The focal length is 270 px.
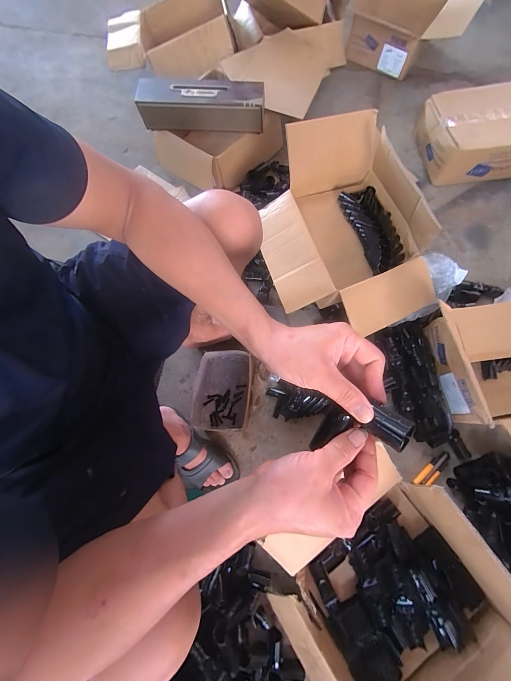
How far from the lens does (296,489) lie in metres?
0.23

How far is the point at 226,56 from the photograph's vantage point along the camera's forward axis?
3.134ft

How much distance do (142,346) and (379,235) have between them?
0.66 meters

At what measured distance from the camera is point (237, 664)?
545 millimetres

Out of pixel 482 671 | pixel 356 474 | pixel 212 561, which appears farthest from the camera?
pixel 482 671

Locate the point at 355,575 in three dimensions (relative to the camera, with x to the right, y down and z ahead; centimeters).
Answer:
(22.5, 51.9, 60.6)

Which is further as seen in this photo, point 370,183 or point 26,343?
point 370,183

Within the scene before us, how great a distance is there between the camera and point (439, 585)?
1.777 feet

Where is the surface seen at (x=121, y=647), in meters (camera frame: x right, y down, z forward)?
(-0.109, 0.253, 0.240)

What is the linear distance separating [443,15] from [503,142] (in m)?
0.64

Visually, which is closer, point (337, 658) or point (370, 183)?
point (337, 658)

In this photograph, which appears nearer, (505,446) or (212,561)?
(212,561)

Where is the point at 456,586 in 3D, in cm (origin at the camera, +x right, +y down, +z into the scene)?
(41.4, 49.9, 54.7)

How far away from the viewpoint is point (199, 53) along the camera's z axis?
0.98 metres

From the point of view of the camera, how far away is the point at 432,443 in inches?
26.85

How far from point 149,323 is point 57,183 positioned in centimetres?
25.5

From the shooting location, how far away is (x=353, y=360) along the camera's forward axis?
11.39 inches

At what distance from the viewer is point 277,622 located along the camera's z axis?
0.63 m

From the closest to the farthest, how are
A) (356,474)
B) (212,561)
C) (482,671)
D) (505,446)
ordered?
(212,561)
(356,474)
(482,671)
(505,446)

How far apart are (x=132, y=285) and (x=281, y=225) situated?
0.42m

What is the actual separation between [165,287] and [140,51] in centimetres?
131.0

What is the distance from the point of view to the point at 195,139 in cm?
87.7

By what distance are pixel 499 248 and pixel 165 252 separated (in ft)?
3.52
